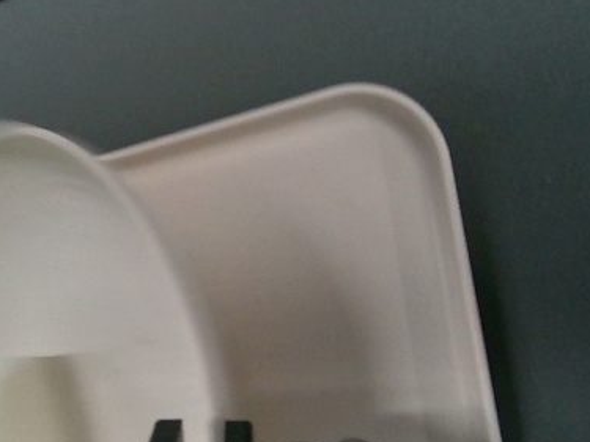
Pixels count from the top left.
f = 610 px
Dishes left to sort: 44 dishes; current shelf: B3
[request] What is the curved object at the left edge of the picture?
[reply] A pale bowl
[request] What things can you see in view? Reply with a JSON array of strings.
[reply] ["pale bowl", "pale tray with a rounded corner", "dark surface", "black gripper tips"]
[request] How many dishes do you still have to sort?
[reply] I have 44 dishes left to sort.
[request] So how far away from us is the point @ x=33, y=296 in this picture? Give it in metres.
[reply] Estimated at 0.232 metres.
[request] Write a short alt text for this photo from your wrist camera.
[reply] Pale bowl above a pale tray
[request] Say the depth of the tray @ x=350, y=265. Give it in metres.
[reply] Its depth is about 0.227 metres.
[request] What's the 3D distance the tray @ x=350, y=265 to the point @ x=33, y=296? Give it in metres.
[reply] Approximately 0.124 metres.
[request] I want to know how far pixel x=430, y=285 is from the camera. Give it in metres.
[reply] About 0.216 metres.
